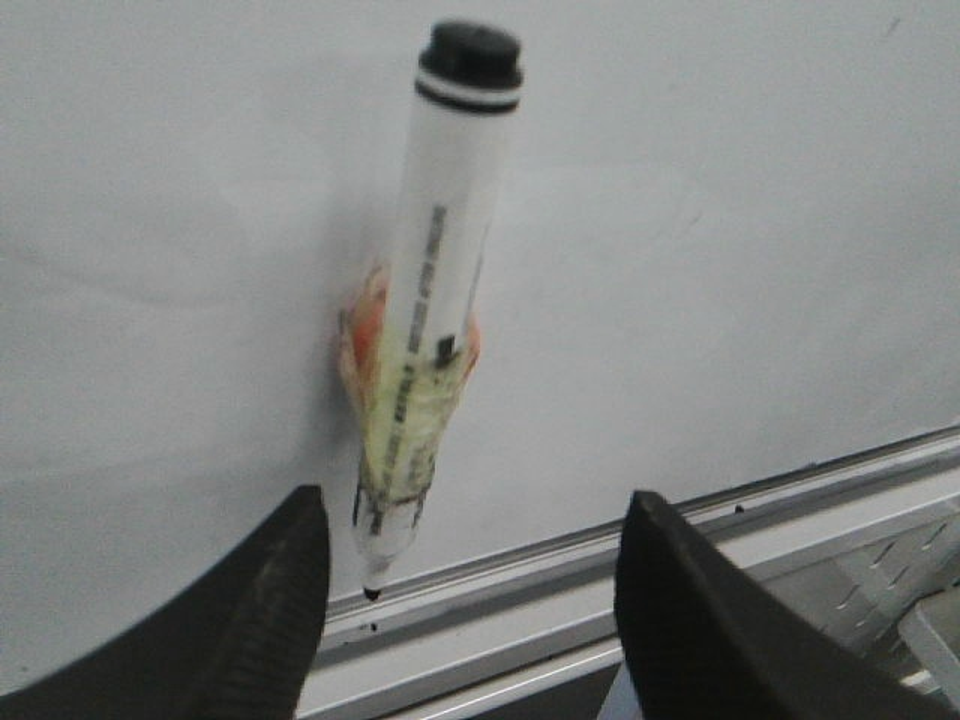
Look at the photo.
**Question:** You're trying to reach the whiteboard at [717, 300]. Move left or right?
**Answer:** Right.

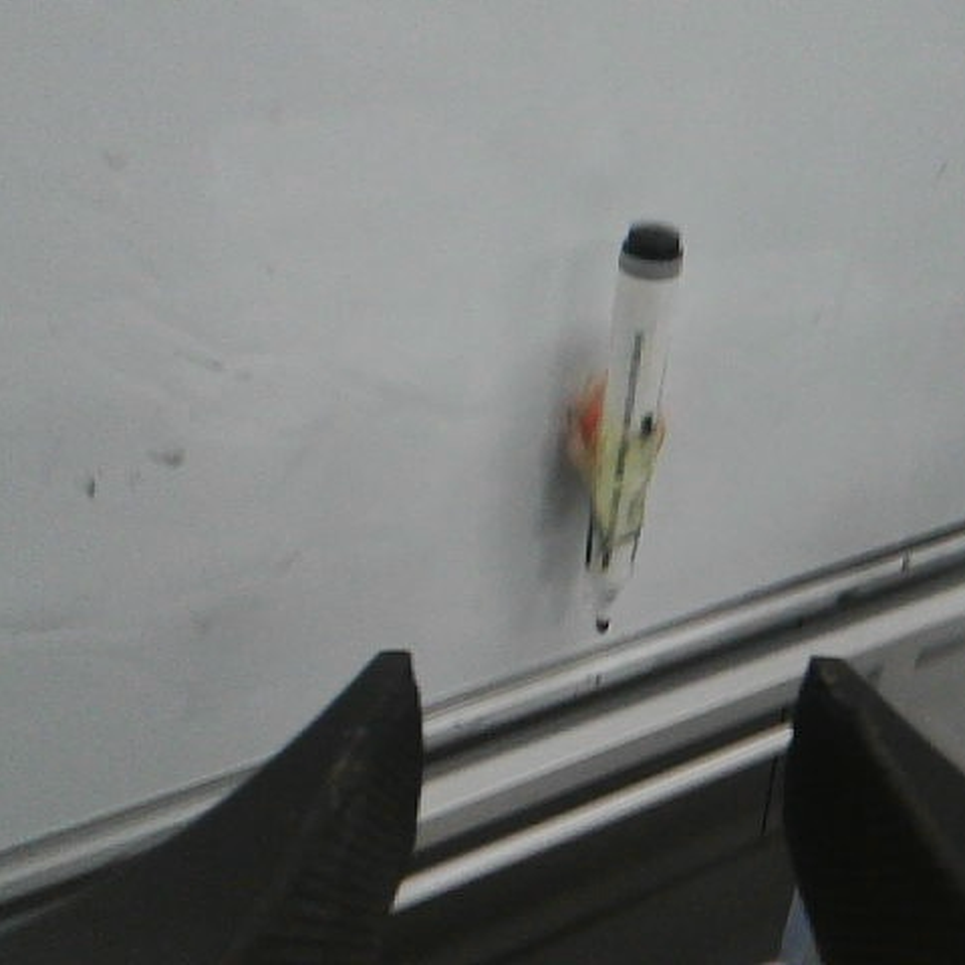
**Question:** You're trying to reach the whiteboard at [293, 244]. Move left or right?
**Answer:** Left.

